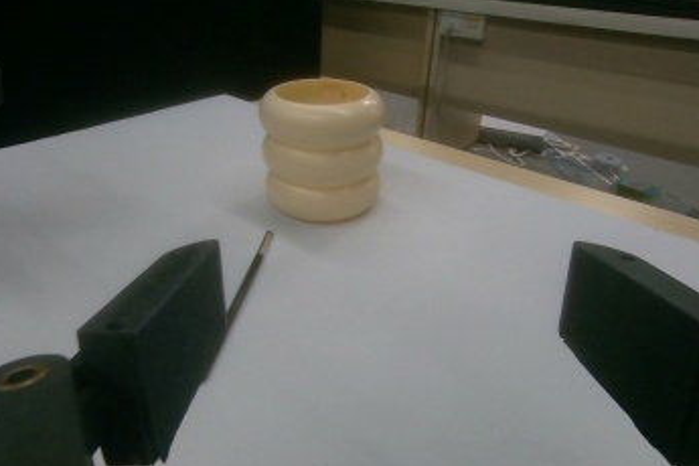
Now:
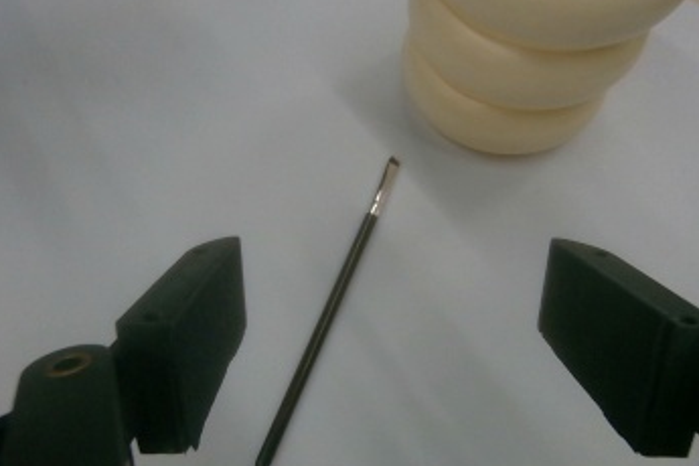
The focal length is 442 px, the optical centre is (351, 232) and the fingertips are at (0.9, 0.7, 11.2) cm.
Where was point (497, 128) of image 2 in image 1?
[325, 201]
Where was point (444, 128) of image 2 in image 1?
[297, 212]
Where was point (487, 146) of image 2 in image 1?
[323, 216]
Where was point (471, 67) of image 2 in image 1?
[299, 167]
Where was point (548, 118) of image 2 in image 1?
[351, 191]
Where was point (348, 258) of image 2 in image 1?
[245, 278]
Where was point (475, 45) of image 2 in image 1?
[298, 155]
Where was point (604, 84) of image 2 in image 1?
[372, 164]
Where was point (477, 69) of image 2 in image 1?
[303, 167]
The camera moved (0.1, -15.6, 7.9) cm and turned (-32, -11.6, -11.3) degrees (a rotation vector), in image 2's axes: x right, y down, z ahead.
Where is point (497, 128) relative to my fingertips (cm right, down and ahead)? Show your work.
Same point in image 1: (325, 201)
Lens distortion: small
With the camera's turn undone = (325, 201) rotated by (32, 11.6, 11.3) degrees = (459, -86)
Parallax in y = -86 - 128 = -214 px
Pixels from centre = -86 - 232 = -318 px
Depth = (focal length * move down - pixels from centre * move ahead) / parallax = (442 * (-15.6) - (-318) * 7.9) / (-214) = (-6895.2 - (-2512.2)) / (-214) = -4383 / (-214) = 20.5 cm
Right of the camera = (x - centre x) * depth / focal length = (497 - 351) * 20.5 / 442 = 6.8 cm
Down from the camera = (y - centre y) * depth / focal length = (128 - 232) * 20.5 / 442 = -4.8 cm
From the fingertips = (right, down, depth) - fingertips = (6.8, -4.8, 20.5) - (0.9, 0.7, 11.2) = (5.9, -5.5, 9.3) cm
If I closed now, would that point be between the fingertips? no
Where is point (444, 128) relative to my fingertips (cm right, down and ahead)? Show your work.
Same point in image 1: (297, 212)
Lens distortion: small
With the camera's turn undone = (297, 212) rotated by (32, 11.6, 11.3) degrees = (422, -75)
Parallax in y = -75 - 128 = -203 px
Pixels from centre = -75 - 232 = -307 px
Depth = (focal length * move down - pixels from centre * move ahead) / parallax = (442 * (-15.6) - (-307) * 7.9) / (-203) = (-6895.2 - (-2425.3)) / (-203) = -4469.9 / (-203) = 22.0 cm
Right of the camera = (x - centre x) * depth / focal length = (444 - 351) * 22.0 / 442 = 4.6 cm
Down from the camera = (y - centre y) * depth / focal length = (128 - 232) * 22.0 / 442 = -5.2 cm
From the fingertips = (right, down, depth) - fingertips = (4.6, -5.2, 22.0) - (0.9, 0.7, 11.2) = (3.7, -5.9, 10.8) cm
If I closed now, would that point be between the fingertips? no
